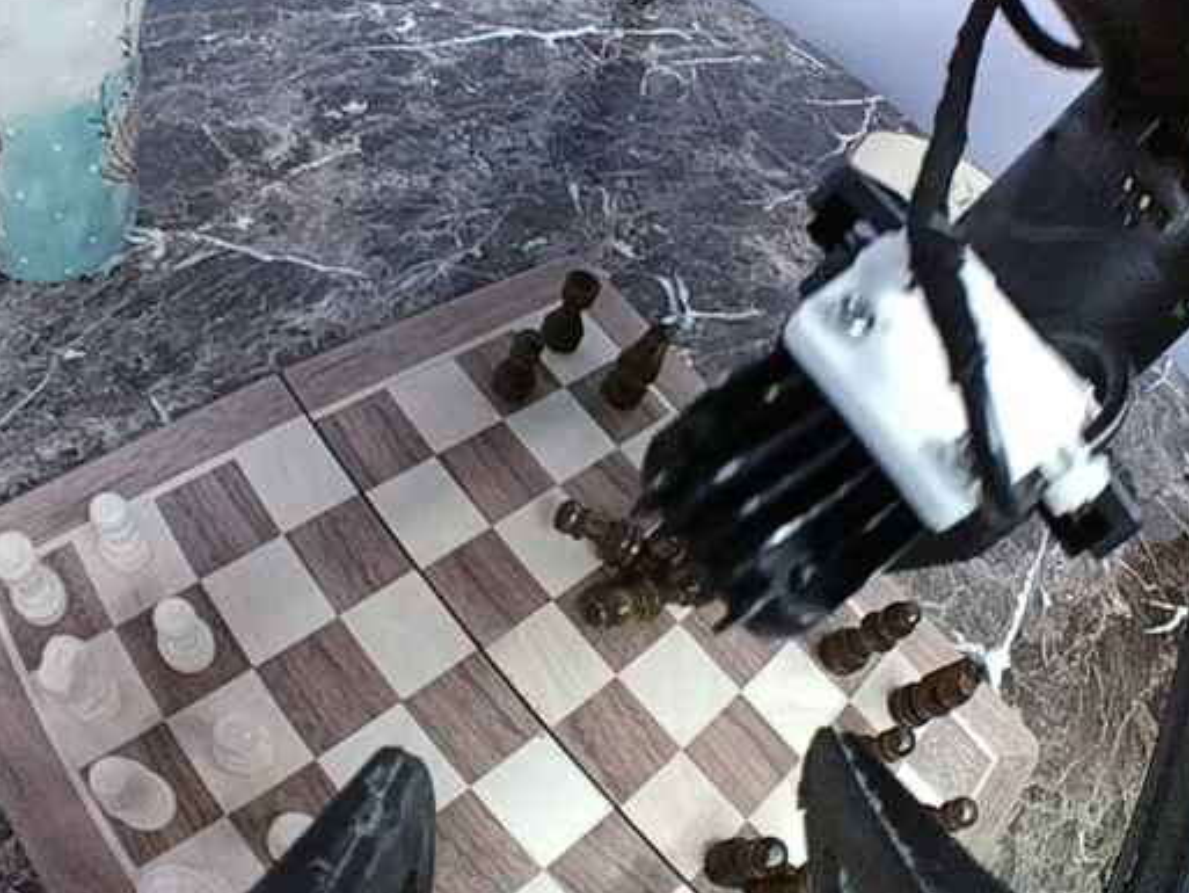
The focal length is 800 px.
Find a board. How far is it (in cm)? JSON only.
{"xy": [351, 516], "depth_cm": 23.4}
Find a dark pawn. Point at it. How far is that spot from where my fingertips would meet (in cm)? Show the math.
Where the fingertips would meet: pixel (621, 780), depth ≈ 9.2 cm
Dark pawn: pixel (562, 330), depth ≈ 29.9 cm
Ahead = object depth - fingertip depth = 29.9 - 9.2 = 20.7 cm
Right of the fingertips ≈ -1.7 cm
Down from the fingertips ≈ -6.4 cm
Distance = √(ahead² + right² + down²) = √(20.7² + (-1.7)² + (-6.4)²) = 21.7 cm
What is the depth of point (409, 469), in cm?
25.1
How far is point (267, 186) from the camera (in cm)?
34.4
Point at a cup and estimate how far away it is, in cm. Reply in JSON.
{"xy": [56, 28], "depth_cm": 19.1}
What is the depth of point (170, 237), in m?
0.306
